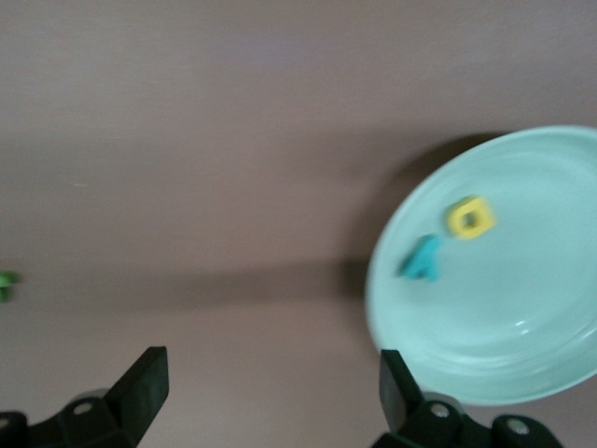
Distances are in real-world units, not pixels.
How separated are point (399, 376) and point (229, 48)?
0.190m

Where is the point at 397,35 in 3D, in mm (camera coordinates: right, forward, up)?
(56, 206, 109)

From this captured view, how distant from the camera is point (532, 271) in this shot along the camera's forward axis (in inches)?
10.00

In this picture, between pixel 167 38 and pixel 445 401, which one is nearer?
pixel 445 401

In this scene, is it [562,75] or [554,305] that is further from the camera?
[554,305]

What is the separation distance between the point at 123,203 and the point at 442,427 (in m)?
0.219

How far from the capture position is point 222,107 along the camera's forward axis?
217mm

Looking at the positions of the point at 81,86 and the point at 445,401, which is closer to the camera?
the point at 445,401

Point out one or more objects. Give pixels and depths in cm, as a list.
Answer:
- mint plate [522,355]: 27.2 cm
- yellow rounded foam letter [471,217]: 23.7 cm

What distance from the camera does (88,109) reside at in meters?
0.216

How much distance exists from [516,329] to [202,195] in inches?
9.80

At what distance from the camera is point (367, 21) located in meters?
0.203

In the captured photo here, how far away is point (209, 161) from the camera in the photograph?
0.228 metres

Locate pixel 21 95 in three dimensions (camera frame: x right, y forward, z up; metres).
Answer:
(-0.166, 0.212, 0.077)

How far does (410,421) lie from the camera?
10.0 cm

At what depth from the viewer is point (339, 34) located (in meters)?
0.205

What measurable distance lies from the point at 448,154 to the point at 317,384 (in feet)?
0.656

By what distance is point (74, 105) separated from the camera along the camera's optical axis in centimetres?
21.5
